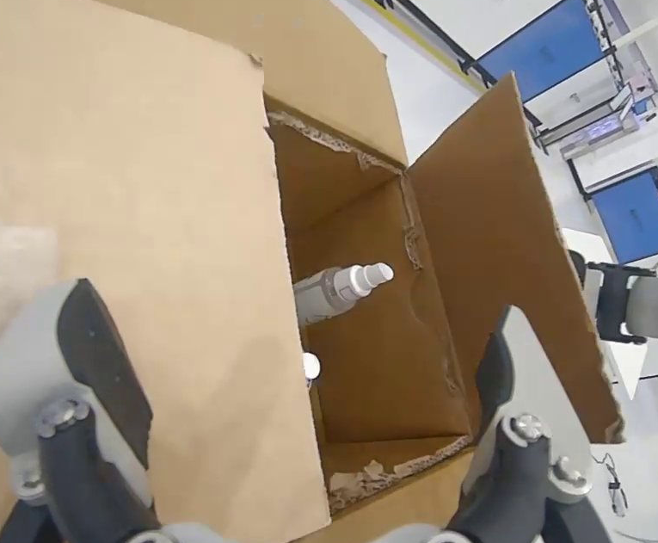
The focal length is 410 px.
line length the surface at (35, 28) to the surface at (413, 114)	104 inches.
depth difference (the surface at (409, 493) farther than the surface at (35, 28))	3 inches.
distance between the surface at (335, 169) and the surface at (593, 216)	235 inches.
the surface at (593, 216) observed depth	208 inches.
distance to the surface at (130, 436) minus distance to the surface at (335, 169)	-10 inches.
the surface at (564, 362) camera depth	10 inches.
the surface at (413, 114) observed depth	102 inches.
